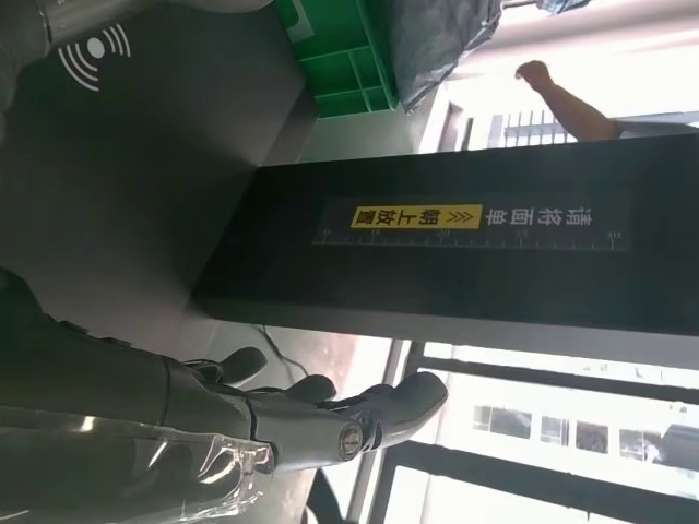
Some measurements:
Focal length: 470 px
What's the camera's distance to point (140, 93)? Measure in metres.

Close to 0.303 metres.

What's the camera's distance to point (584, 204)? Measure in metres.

Close to 0.288 metres.

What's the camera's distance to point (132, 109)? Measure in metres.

Close to 0.298 metres.

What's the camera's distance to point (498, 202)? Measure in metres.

Close to 0.310 metres.

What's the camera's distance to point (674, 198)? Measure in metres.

Close to 0.269 metres.

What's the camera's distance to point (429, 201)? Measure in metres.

Close to 0.329 metres.

